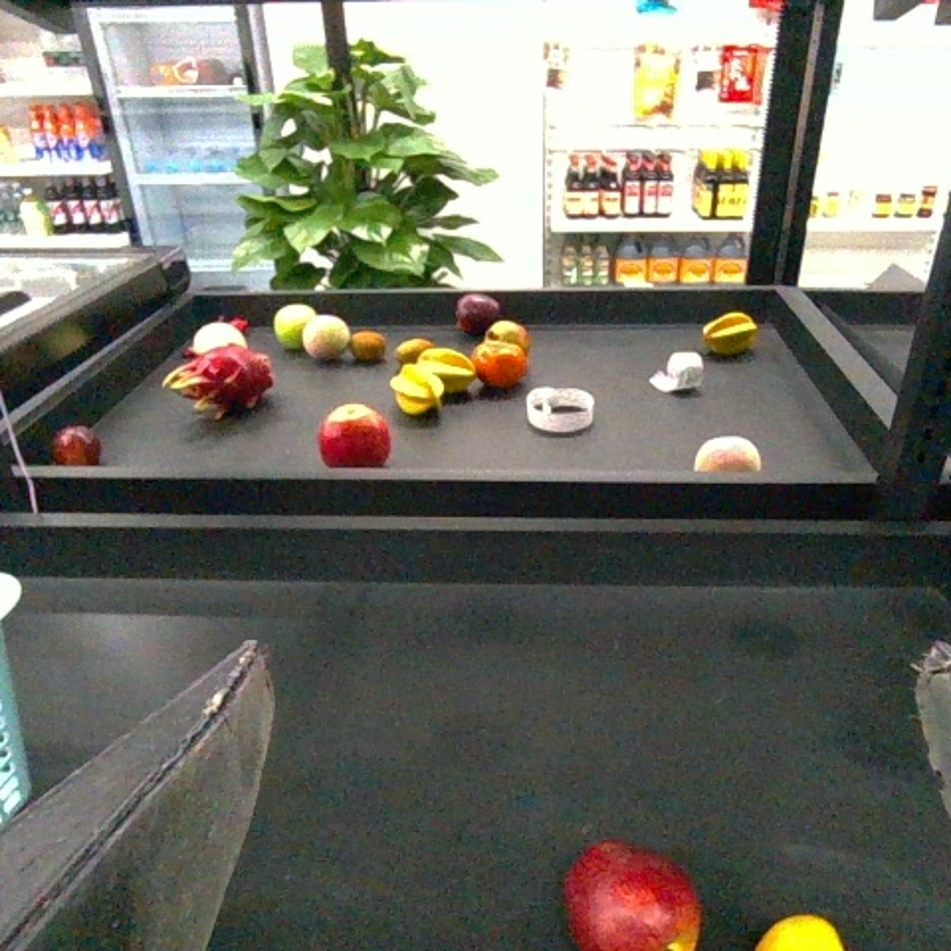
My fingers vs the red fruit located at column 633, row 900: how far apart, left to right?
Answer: It comes to 2.5 inches to the right.
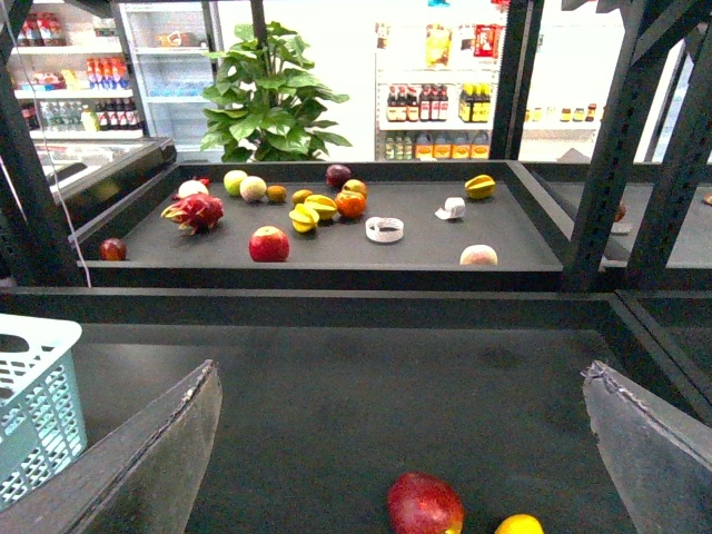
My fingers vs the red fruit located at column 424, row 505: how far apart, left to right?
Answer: It comes to 2.5 inches to the right.
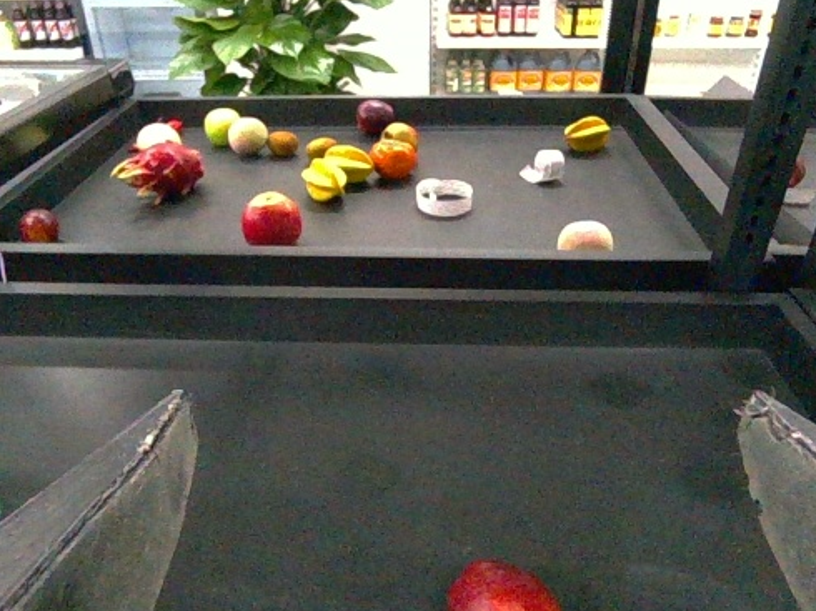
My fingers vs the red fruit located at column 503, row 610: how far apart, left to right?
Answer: It comes to 2.6 inches to the right.
